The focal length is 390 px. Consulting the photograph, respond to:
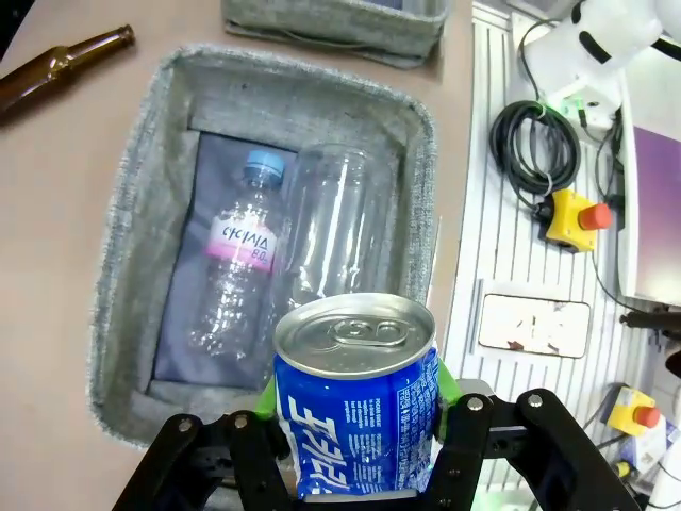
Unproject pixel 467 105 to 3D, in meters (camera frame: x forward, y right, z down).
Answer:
(0.387, 0.140, -0.171)

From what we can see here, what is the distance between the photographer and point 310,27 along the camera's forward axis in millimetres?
325

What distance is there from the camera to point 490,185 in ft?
1.77

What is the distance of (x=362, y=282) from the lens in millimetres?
308

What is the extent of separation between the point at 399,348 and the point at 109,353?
0.20 meters

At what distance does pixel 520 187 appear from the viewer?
1.767ft

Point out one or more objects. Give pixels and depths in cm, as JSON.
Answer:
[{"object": "blue can", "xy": [356, 410], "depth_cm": 9.9}]

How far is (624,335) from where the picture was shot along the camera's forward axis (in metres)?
0.56

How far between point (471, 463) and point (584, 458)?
29 millimetres

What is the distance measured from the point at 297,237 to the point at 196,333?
0.382 ft

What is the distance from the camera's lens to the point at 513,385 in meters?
0.51

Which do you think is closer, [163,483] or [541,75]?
[163,483]

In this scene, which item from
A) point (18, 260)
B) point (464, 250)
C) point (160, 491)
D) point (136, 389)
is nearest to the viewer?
point (160, 491)

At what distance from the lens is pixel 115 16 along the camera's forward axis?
336mm

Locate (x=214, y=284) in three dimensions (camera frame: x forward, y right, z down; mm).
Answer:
(289, -98, 18)

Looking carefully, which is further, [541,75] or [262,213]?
[541,75]

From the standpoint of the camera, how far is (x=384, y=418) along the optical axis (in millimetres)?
100

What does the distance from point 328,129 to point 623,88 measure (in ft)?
1.99
